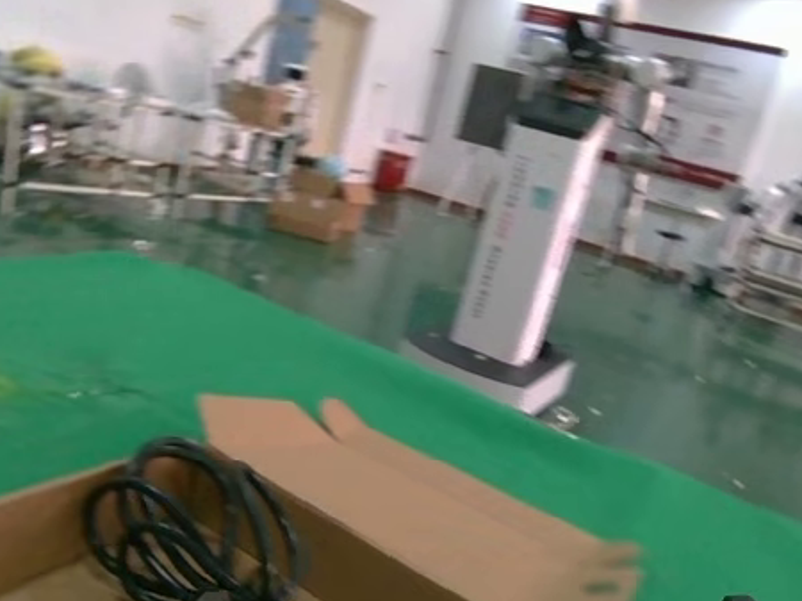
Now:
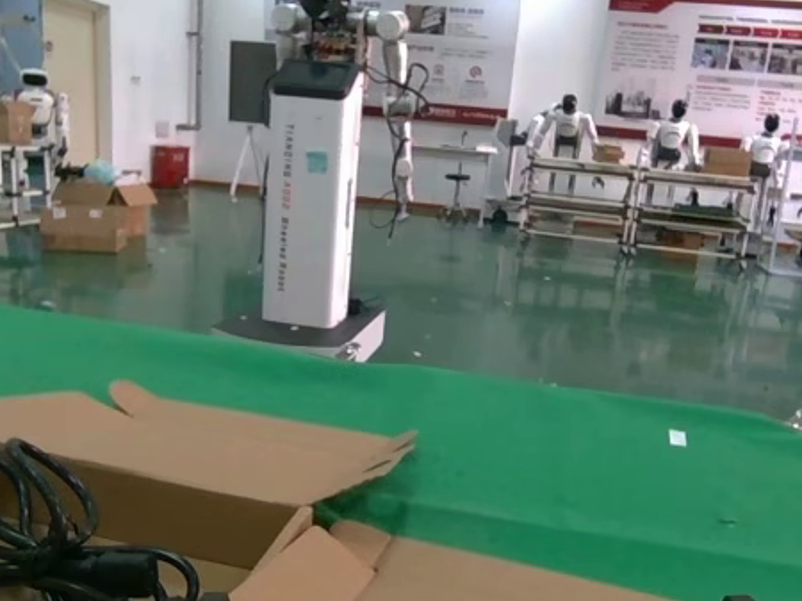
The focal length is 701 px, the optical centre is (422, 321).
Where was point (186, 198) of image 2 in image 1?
[397, 204]
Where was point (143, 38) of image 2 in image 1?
[395, 49]
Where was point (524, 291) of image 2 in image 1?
[717, 369]
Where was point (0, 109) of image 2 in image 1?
[260, 96]
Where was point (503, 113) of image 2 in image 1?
[734, 178]
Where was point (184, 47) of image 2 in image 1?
[430, 63]
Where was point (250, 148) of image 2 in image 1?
[470, 169]
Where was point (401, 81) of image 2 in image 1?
[646, 131]
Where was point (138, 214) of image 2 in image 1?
[353, 211]
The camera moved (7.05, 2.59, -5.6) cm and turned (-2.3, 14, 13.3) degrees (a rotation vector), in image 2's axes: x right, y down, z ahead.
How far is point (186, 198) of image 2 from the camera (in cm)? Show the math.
Match in image 1: (397, 204)
Lens distortion: small
With the camera's turn undone = (397, 204) rotated by (2.3, -14, -13.3) degrees = (189, 199)
Shift in x = 189 - 186 = 3 px, too small to triangulate
Depth by eye: about 677.2 cm
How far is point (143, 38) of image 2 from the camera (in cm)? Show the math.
Match in image 1: (395, 49)
Lens distortion: small
With the camera's turn undone = (395, 49) rotated by (2.3, -14, -13.3) degrees = (147, 36)
Shift in x = 147 - 143 = 4 px, too small to triangulate
Depth by eye: about 634.7 cm
